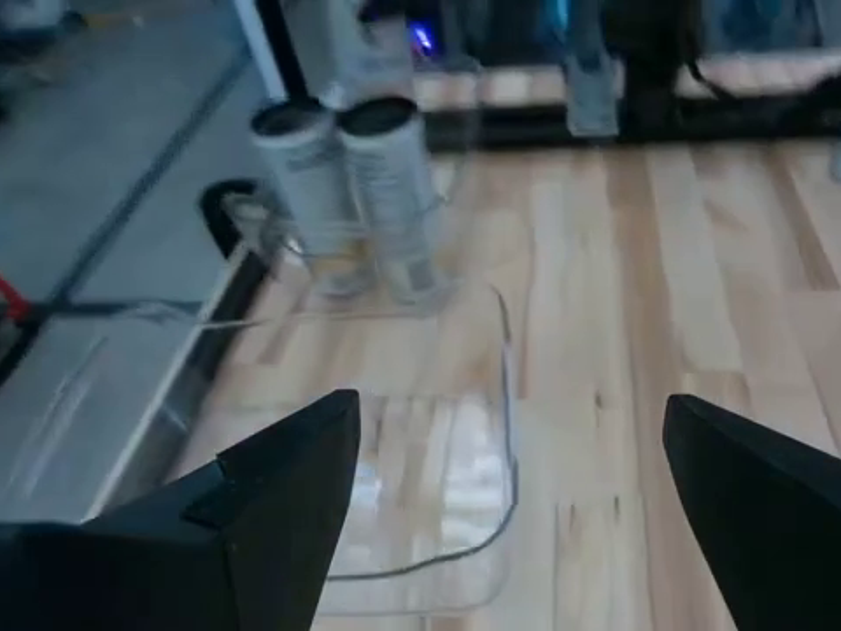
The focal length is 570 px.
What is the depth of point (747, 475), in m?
0.08
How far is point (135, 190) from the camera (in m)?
2.31
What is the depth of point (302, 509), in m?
0.08
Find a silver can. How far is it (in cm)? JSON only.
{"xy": [293, 123], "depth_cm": 39.4}
